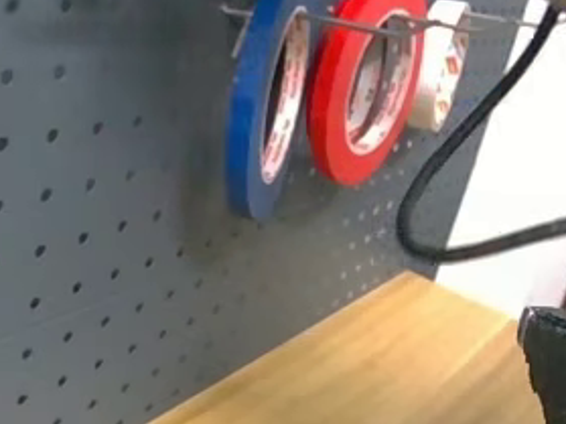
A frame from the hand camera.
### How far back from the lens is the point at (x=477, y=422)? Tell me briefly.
It's roughly 51.4 cm from the lens.

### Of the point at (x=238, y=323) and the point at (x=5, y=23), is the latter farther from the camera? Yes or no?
no

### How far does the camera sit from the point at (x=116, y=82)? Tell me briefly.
I'd estimate 32.0 cm.

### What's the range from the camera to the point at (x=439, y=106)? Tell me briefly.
It's 58.7 cm away.

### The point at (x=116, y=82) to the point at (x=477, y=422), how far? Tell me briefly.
Just about 32.8 cm.

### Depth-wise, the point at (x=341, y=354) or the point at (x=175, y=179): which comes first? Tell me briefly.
It looks like the point at (x=175, y=179) is nearer.

